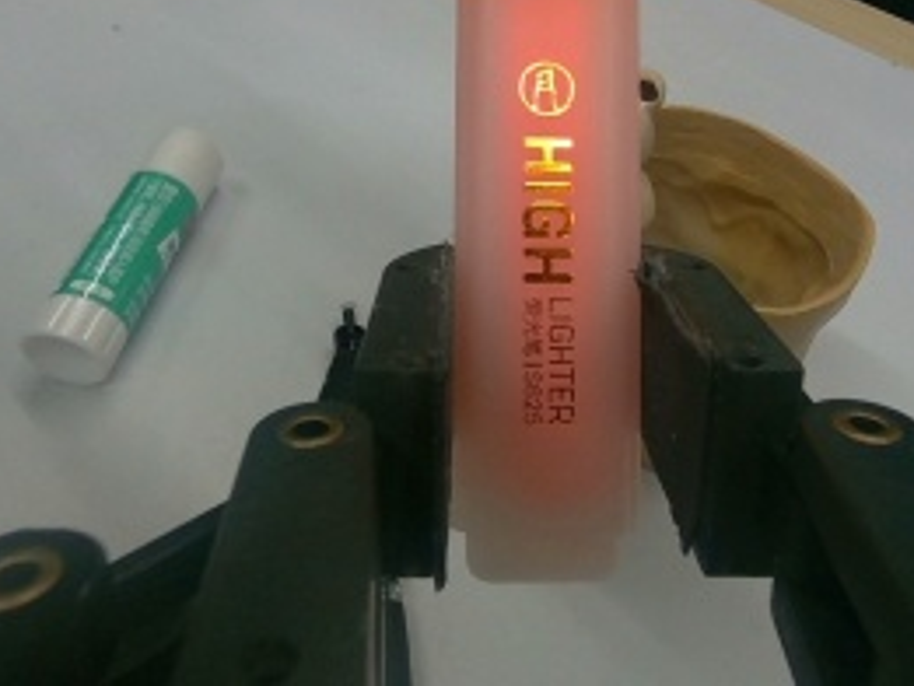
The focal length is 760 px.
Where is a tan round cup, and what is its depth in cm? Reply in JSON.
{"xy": [761, 211], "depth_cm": 21.5}
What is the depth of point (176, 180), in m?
0.258
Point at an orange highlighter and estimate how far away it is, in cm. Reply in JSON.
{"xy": [544, 393], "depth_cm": 8.4}
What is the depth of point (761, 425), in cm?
7.2
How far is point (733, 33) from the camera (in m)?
0.402
